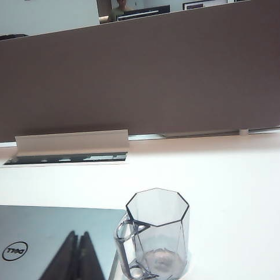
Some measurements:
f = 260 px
Operator: Forward distance along the gripper's axis, fingertips to the closed laptop at (20,239) (m)? A rough figure will do.
Robot: about 0.23m
Operator: is the gripper right of the closed laptop at (20,239)
Robot: yes
